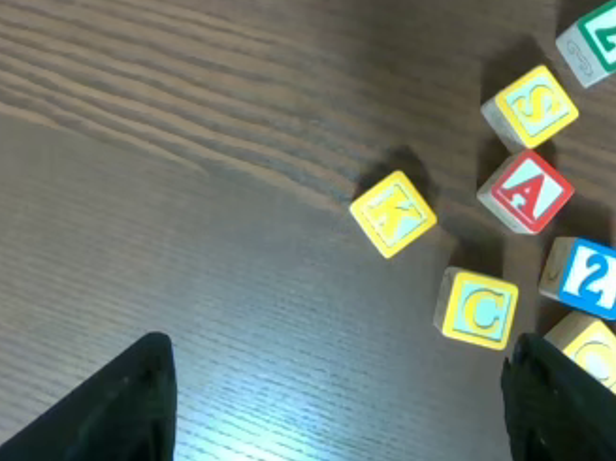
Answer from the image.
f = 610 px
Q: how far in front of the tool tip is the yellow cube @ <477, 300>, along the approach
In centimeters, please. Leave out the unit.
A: 14.8
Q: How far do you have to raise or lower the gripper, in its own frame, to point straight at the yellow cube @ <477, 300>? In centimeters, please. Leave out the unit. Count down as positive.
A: +10.9
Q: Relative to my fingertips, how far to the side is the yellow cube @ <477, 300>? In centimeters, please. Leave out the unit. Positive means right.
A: +6.5
